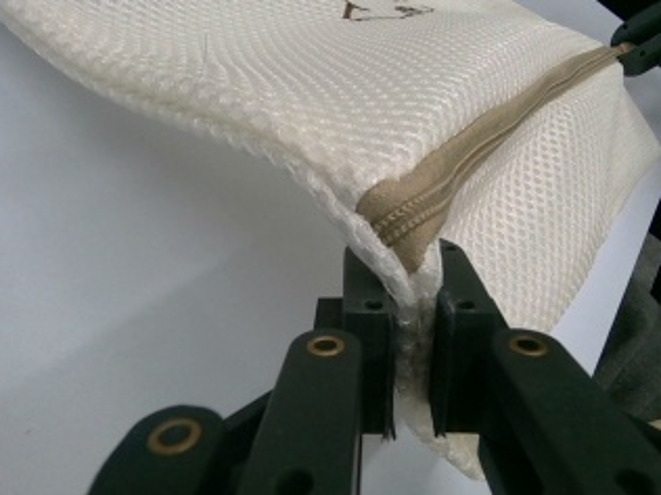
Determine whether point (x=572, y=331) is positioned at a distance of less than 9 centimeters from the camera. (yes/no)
no

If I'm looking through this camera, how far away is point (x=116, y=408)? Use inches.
Estimated at 4.0 inches.

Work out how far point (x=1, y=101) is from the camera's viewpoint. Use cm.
Looks like 13.4 centimeters.

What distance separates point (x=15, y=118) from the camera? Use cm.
Close to 13.2 centimeters.

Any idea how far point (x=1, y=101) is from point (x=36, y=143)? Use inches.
They're about 0.7 inches apart.

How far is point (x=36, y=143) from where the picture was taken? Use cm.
13.0 centimeters.

